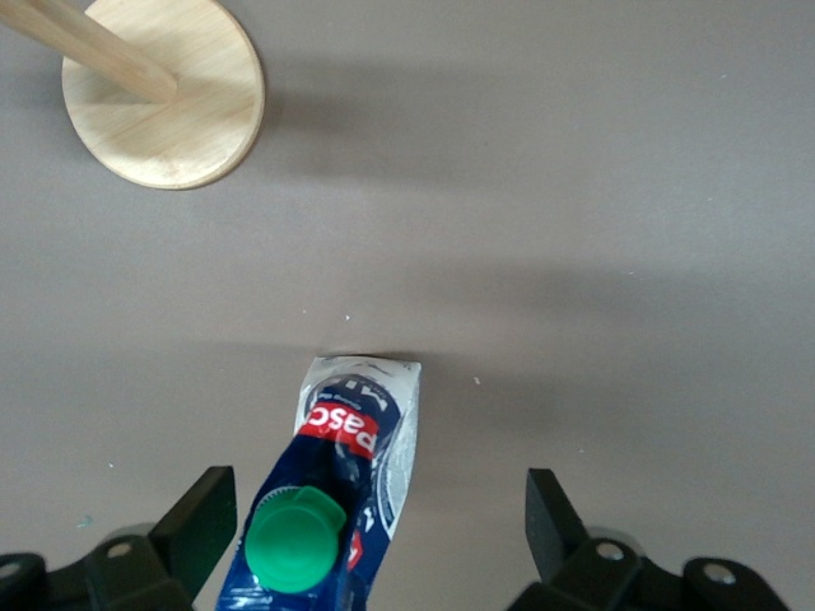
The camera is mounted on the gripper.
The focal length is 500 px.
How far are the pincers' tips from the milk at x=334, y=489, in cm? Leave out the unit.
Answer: 1.8
